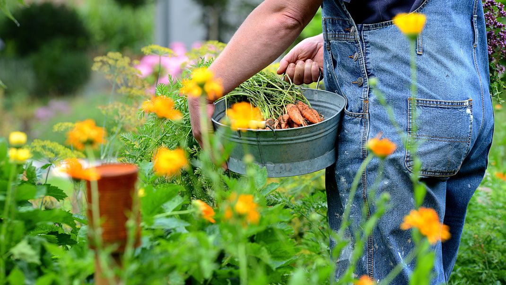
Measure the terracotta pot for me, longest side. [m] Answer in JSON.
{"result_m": 0.13}

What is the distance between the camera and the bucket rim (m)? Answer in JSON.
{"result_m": 1.54}

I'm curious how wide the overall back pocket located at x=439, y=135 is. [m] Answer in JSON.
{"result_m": 0.16}

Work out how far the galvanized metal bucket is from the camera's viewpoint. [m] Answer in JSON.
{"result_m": 1.56}

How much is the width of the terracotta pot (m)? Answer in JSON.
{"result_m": 0.08}

